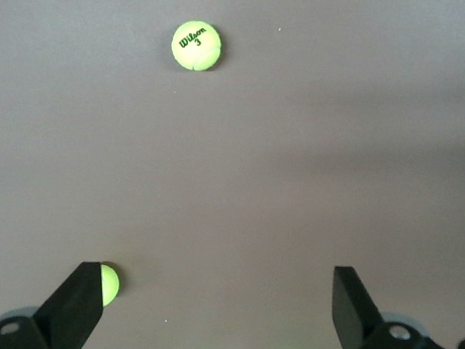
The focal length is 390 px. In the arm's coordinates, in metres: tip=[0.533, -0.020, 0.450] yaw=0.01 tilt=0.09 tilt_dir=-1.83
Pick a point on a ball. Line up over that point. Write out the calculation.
Ball: at (195, 39)
Spot straight below the gripper: (243, 128)
Gap right in the image ≈ -0.060 m
Gap up in the image ≈ 0.131 m
Image right, in the arm's axes = (cos(yaw), sin(yaw)) = (cos(0.01), sin(0.01)) = (1.000, 0.010)
Image up, in the arm's axes = (-sin(yaw), cos(yaw)) = (-0.010, 1.000)
Move = gap right × image right + gap up × image up = -0.060 × (1.000, 0.010) + 0.131 × (-0.010, 1.000) = (-0.061, 0.130) m
Goal = tip + move = (0.533, -0.020) + (-0.061, 0.130) = (0.472, 0.110) m
Length of the move = √((-0.061)² + 0.130²) = 0.144 m
Lined up already (within 0.02 m)? 0.144 ≥ 0.02, so no
